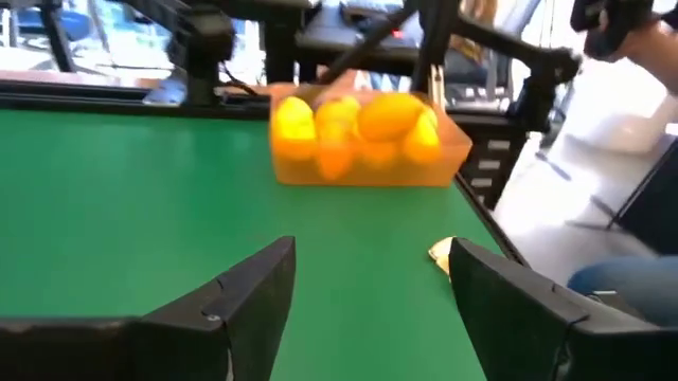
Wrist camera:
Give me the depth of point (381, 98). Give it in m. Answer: 0.391 meters.
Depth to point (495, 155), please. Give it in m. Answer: 0.663 meters.
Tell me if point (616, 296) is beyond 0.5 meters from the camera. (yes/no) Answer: No.
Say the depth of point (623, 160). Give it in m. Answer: 2.593 meters.
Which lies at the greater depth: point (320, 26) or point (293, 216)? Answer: Point (320, 26).
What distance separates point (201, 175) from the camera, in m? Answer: 0.423 meters.
